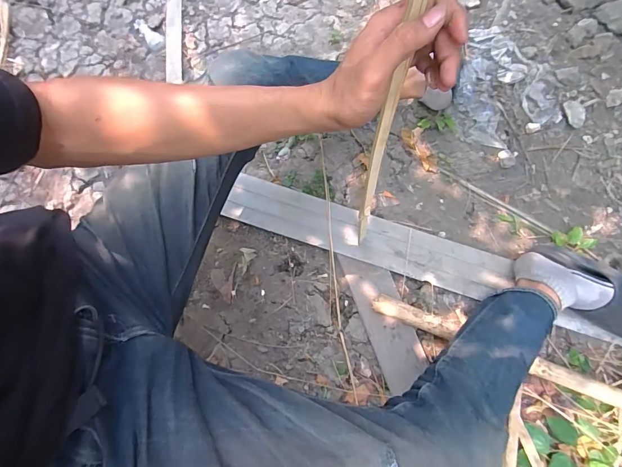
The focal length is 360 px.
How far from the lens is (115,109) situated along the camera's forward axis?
31.5 cm

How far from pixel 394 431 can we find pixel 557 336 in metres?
0.523

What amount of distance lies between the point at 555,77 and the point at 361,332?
2.547 ft

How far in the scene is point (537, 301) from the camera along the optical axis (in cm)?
63.9

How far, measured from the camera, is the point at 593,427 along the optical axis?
68.8cm

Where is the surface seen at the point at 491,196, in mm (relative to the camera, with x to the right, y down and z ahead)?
(421, -87, 837)

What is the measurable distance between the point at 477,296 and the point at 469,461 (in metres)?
0.412

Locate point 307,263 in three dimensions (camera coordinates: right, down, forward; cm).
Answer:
(-0.7, 6.6, 80.2)

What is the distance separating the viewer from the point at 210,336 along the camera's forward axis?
2.414 ft

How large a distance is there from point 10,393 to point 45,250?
0.514 feet

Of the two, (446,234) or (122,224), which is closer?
(122,224)

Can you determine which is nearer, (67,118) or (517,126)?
(67,118)

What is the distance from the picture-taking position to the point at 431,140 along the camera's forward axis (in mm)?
871

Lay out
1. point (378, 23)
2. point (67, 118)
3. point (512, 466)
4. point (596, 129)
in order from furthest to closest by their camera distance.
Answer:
point (596, 129) > point (512, 466) > point (67, 118) > point (378, 23)

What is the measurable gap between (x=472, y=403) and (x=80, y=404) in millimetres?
463

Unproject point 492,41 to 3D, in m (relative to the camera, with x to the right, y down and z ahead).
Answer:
(0.465, -0.492, 0.919)

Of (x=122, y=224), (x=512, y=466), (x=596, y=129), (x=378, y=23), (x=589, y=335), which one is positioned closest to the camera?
(x=378, y=23)

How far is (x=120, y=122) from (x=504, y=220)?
2.605 feet

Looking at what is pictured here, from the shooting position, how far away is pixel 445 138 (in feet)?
2.847

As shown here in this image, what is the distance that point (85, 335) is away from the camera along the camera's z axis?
0.384 m

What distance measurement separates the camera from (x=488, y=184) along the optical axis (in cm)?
84.1

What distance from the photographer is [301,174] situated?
84.6 cm

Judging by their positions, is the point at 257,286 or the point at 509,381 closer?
the point at 509,381
